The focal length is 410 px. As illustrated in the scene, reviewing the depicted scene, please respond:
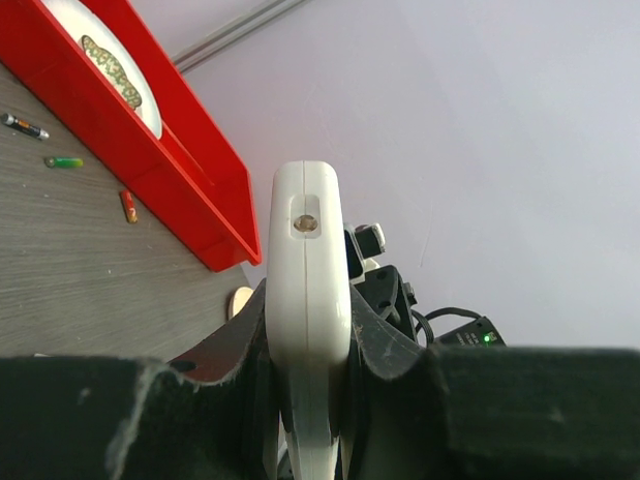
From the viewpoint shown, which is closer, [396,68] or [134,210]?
[134,210]

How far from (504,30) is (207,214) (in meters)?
0.644

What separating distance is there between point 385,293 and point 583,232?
0.632 m

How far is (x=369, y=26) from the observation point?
2.606 feet

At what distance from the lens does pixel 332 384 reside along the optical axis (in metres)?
0.081

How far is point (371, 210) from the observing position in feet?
2.578

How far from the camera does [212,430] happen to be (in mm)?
49

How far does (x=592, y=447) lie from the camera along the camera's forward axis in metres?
0.029

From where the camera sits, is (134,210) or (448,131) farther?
(448,131)

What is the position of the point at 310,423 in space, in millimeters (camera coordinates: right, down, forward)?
(-2, 41, 90)

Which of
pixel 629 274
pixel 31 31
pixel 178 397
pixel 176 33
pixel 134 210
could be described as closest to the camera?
pixel 178 397

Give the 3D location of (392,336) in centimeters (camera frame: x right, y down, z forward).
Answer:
(1.6, 2.1, 8.9)

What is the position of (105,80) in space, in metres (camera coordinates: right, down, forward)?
(-0.224, -0.167, 0.420)

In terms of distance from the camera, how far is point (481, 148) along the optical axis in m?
0.755

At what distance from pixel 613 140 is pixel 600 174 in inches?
2.54

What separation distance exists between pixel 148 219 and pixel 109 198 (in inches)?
2.67

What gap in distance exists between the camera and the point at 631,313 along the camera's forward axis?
706 millimetres

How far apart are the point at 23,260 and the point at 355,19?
72.9cm

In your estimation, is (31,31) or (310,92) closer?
(31,31)

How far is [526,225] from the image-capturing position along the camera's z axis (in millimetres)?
738

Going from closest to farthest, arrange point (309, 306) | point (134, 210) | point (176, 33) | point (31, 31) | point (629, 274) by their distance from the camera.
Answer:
point (309, 306)
point (31, 31)
point (134, 210)
point (629, 274)
point (176, 33)

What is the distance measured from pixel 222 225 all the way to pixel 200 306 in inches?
4.53

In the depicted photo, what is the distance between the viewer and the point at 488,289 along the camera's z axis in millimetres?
747
